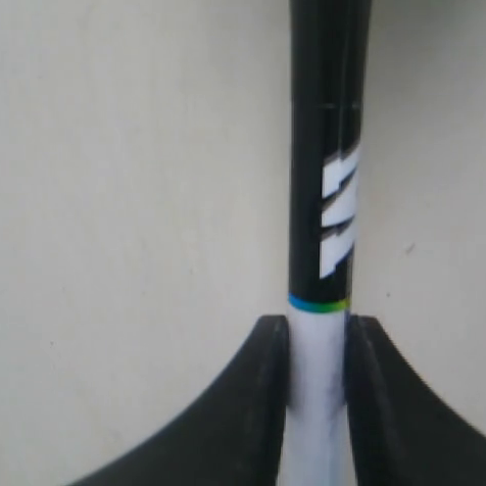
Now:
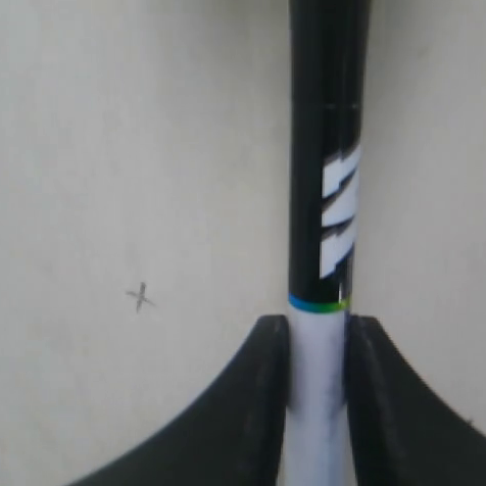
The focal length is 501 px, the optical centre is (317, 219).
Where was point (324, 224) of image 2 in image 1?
moved
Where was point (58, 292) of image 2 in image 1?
out of view
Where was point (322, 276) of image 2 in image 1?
moved
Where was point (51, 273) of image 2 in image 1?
out of view
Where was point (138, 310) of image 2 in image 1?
out of view
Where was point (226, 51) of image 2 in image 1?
out of view
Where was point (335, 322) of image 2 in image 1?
moved
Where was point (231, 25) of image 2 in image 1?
out of view
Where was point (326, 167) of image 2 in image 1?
moved
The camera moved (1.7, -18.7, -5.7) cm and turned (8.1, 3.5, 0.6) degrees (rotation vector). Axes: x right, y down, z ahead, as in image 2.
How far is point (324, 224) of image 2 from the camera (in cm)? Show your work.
Match in image 1: it moved, so can't triangulate
Estimated depth ≈ 10.1 cm
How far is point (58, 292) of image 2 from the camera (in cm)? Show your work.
Match in image 1: out of view, so can't triangulate
Estimated depth ≈ 15.0 cm
